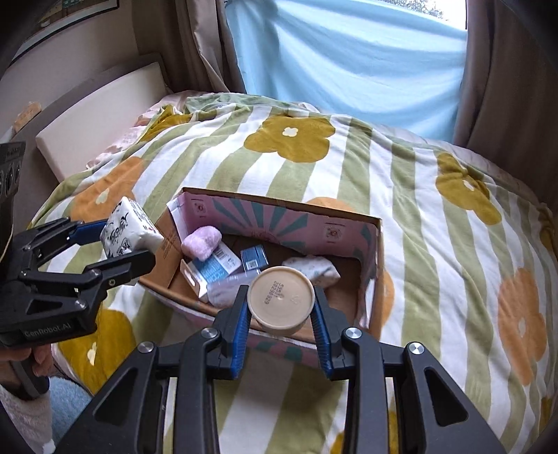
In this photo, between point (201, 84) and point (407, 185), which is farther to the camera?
point (201, 84)

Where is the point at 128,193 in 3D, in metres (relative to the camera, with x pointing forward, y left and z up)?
(0.425, 0.369, 0.110)

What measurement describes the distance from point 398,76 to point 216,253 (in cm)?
97.1

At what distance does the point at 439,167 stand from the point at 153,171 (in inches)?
30.30

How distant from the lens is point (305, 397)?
0.729 ft

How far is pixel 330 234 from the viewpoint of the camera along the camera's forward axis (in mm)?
298

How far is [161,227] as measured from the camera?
0.965 ft

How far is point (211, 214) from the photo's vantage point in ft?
1.146

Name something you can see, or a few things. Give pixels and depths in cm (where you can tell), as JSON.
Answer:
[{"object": "round tub", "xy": [281, 297], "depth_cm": 10.5}, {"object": "bed", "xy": [436, 224], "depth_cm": 37.2}, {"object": "cardboard box", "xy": [370, 244]}]

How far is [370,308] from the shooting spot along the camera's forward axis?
0.203 metres

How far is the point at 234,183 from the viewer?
0.443m

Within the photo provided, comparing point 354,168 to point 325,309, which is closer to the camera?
point 325,309

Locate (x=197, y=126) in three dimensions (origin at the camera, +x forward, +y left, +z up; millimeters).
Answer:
(567, 251, 344)

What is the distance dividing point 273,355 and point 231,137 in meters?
0.578

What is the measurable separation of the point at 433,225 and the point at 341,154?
283mm

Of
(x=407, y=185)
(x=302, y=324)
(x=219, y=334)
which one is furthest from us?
(x=407, y=185)

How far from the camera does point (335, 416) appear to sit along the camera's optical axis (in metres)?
0.198

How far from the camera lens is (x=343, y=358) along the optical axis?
66 millimetres
